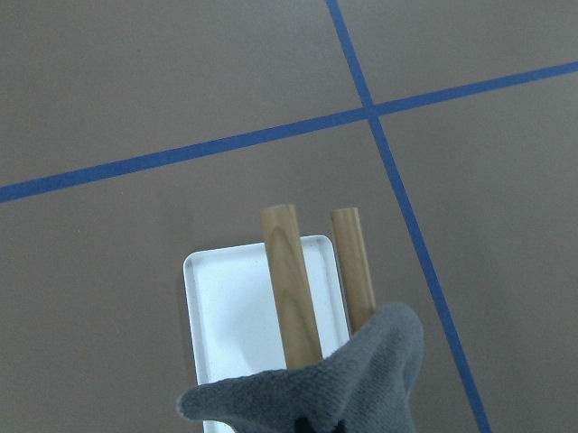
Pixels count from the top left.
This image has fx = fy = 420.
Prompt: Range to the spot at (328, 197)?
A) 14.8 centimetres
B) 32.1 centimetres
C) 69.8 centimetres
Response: B

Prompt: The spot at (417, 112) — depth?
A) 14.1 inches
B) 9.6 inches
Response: A

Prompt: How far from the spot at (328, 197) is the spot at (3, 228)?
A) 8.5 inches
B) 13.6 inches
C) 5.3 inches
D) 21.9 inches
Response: A

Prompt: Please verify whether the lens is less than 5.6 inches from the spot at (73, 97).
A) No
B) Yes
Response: A

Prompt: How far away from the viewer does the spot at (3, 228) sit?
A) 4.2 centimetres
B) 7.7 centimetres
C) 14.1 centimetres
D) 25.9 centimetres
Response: D

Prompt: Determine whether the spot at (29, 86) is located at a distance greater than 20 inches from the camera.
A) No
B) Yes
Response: A

